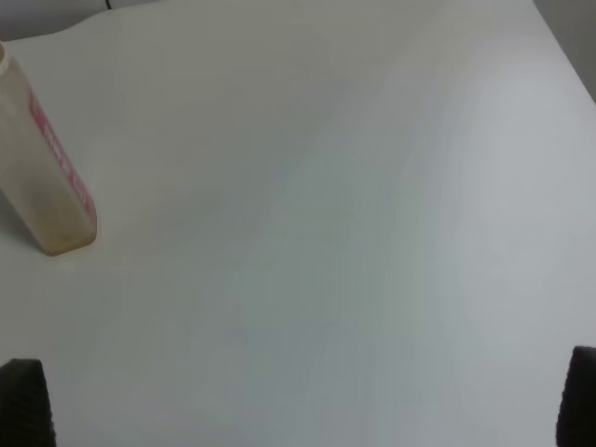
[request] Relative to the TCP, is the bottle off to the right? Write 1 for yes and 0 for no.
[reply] 0
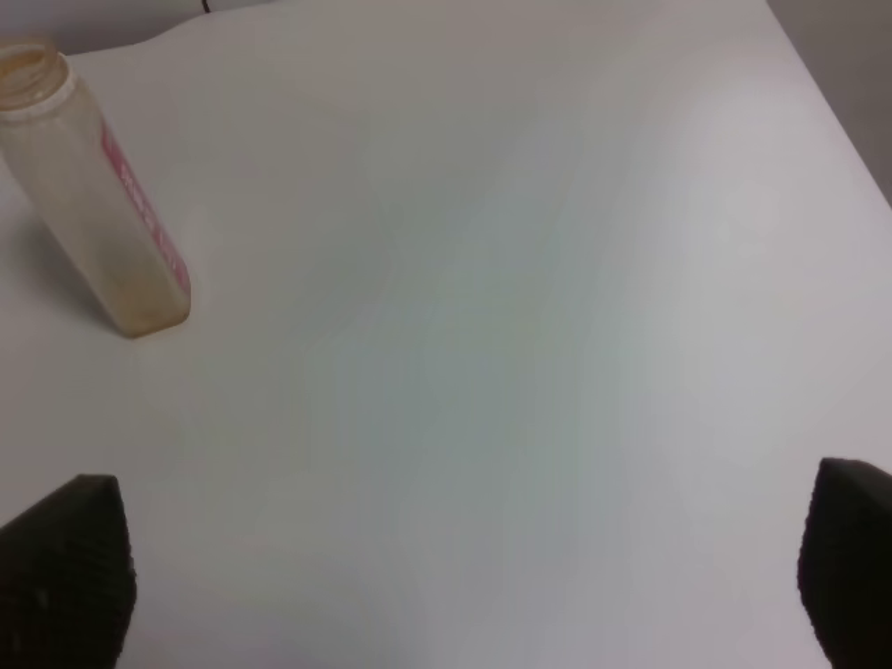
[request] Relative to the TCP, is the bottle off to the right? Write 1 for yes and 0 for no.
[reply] 0
